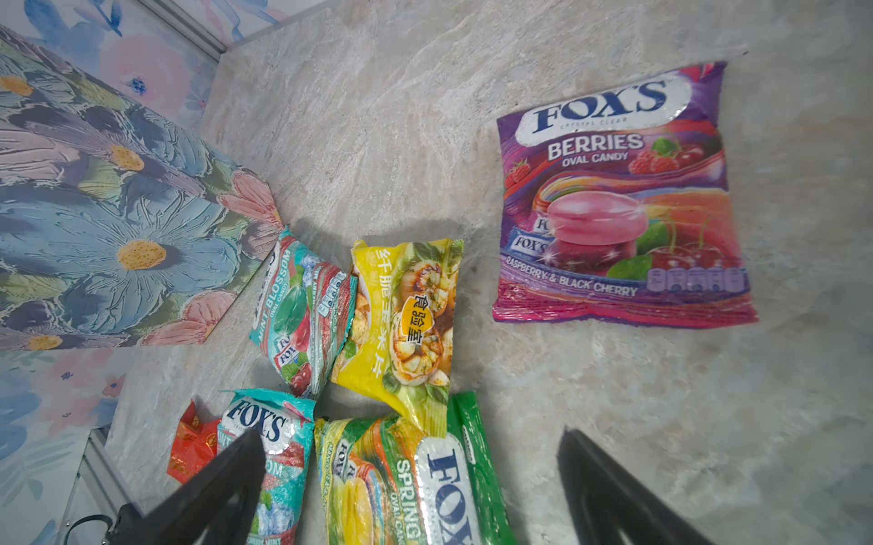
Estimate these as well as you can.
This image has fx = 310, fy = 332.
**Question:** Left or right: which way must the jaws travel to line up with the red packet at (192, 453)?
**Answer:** Left

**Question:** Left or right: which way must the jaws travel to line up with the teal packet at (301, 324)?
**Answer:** Left

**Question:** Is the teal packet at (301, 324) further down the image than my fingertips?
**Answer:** No

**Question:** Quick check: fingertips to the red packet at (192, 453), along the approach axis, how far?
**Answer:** 174 millimeters

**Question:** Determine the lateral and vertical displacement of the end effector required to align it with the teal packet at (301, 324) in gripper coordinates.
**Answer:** 106 millimeters left, then 89 millimeters down

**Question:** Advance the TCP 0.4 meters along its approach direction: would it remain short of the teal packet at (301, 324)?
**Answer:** No

